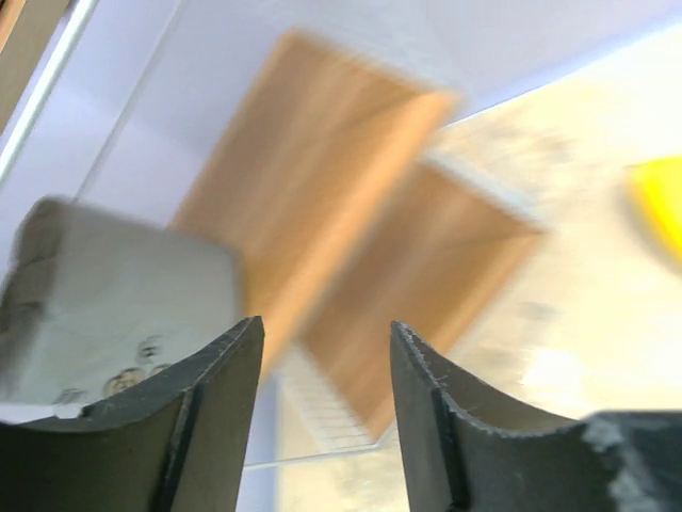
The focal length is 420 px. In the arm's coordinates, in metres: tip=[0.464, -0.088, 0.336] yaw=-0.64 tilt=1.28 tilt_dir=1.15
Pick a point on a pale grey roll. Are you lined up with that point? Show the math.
Pale grey roll: at (107, 304)
Going straight down, the gripper lands at: (533, 382)
Error right in the image ~ -0.125 m
Error up in the image ~ 0.023 m
Image right, in the arm's axes = (cos(yaw), sin(yaw)) = (cos(-0.64), sin(-0.64)) = (0.802, -0.597)
Image up, in the arm's axes = (-sin(yaw), cos(yaw)) = (0.597, 0.802)
Move = error right * image right + error up * image up = -0.125 * (0.802, -0.597) + 0.023 * (0.597, 0.802) = (-0.087, 0.093) m
Goal = tip + move = (0.464, -0.088) + (-0.087, 0.093) = (0.377, 0.005) m
Length of the move = sqrt((-0.087)**2 + 0.093**2) = 0.127 m
Lined up (within 0.02 m)? 0.127 >= 0.02, so no
